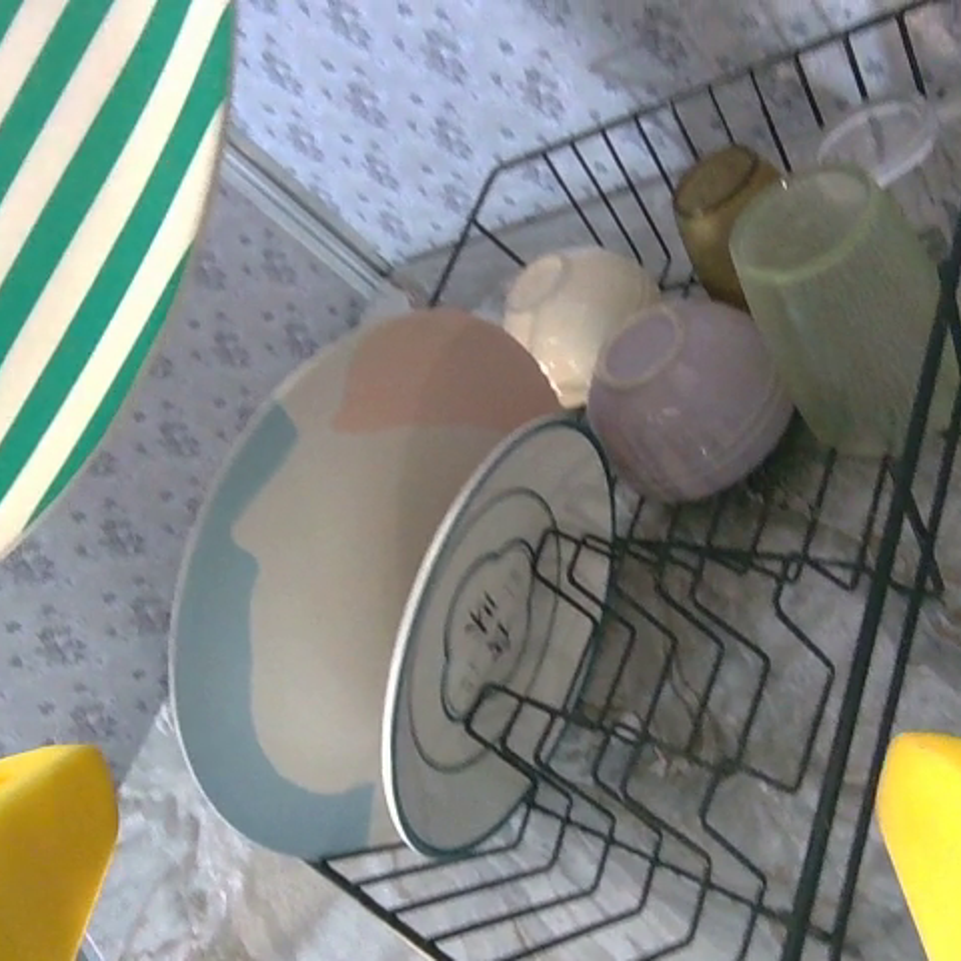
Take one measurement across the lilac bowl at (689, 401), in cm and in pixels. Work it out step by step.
Physical size ≈ 10.1 cm
Edges: (640, 311), (727, 485)
Size in pixels = sqrt((727 - 640)^2 + (485 - 311)^2) = 195 px
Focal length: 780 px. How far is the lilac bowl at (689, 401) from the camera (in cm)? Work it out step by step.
Distance from the camera = focal length * physical size / size in pixels = 780 * 10.1 / 195 = 40.4 cm
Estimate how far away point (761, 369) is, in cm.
38.5
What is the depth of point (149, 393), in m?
0.803
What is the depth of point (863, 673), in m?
0.230
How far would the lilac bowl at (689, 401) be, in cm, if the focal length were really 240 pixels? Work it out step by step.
Distance from the camera = focal length * physical size / size in pixels = 240 * 10.1 / 195 = 12.4 cm
